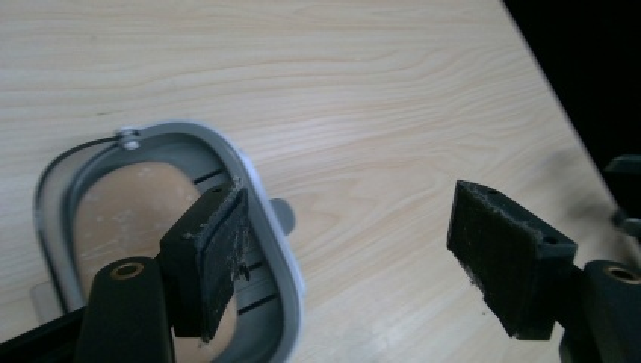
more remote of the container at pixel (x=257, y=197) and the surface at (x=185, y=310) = the container at pixel (x=257, y=197)
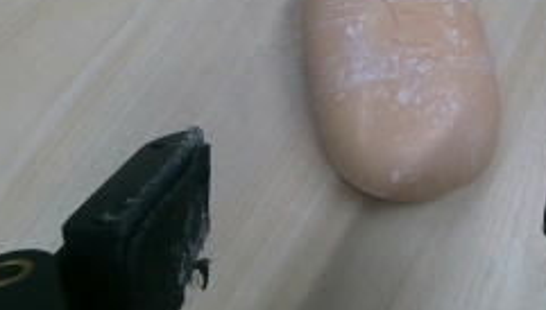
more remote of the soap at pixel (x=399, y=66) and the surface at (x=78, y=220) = the soap at pixel (x=399, y=66)
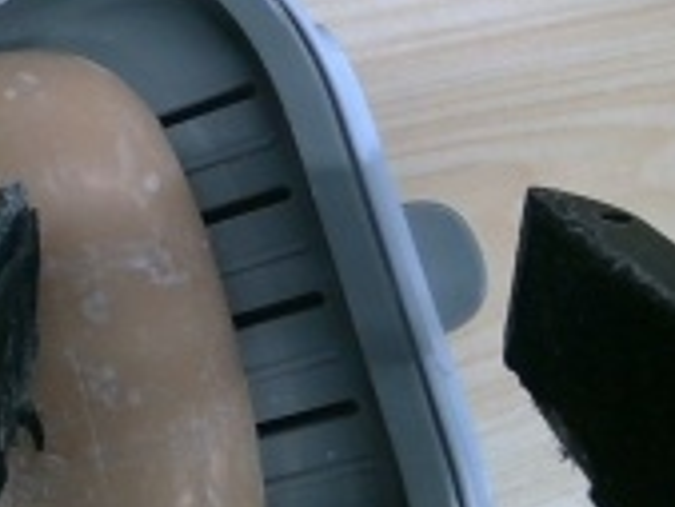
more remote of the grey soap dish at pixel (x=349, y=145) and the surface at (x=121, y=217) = the grey soap dish at pixel (x=349, y=145)
